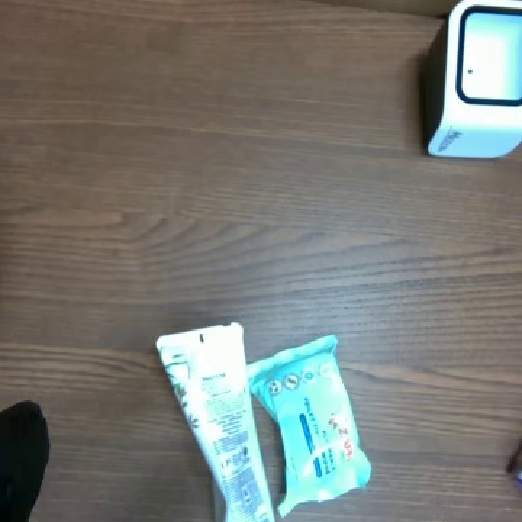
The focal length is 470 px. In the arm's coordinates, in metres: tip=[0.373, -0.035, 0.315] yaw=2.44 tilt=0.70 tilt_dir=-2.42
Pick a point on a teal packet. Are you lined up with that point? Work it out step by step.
Teal packet: at (295, 379)
Where the gripper would land, going straight down: (239, 388)
Offset right in the image ≈ 0.045 m
Offset up in the image ≈ 0.008 m
Image right, in the arm's axes = (cos(yaw), sin(yaw)) = (cos(2.44), sin(2.44)) = (-0.764, 0.645)
Image up, in the arm's axes = (-sin(yaw), cos(yaw)) = (-0.645, -0.764)
Move = offset right × image right + offset up × image up = 0.045 × (-0.764, 0.645) + 0.008 × (-0.645, -0.764) = (-0.040, 0.023) m
Target = tip + move = (0.373, -0.035) + (-0.040, 0.023) = (0.333, -0.012) m
Distance to move = √((-0.040)² + 0.023²) = 0.046 m
Lined up (within 0.02 m)? 0.046 ≥ 0.02, so no
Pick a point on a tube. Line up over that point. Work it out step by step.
Tube: at (202, 353)
Where the gripper would land, going straight down: (239, 388)
Offset right in the image ≈ -0.032 m
Offset up in the image ≈ 0.028 m
Image right, in the arm's axes = (cos(yaw), sin(yaw)) = (cos(2.44), sin(2.44)) = (-0.764, 0.645)
Image up, in the arm's axes = (-sin(yaw), cos(yaw)) = (-0.645, -0.764)
Move = offset right × image right + offset up × image up = -0.032 × (-0.764, 0.645) + 0.028 × (-0.645, -0.764) = (0.006, -0.042) m
Target = tip + move = (0.373, -0.035) + (0.006, -0.042) = (0.379, -0.077) m
Distance to move = √(0.006² + (-0.042)²) = 0.042 m
Already lined up (within 0.02 m)? 0.042 ≥ 0.02, so no
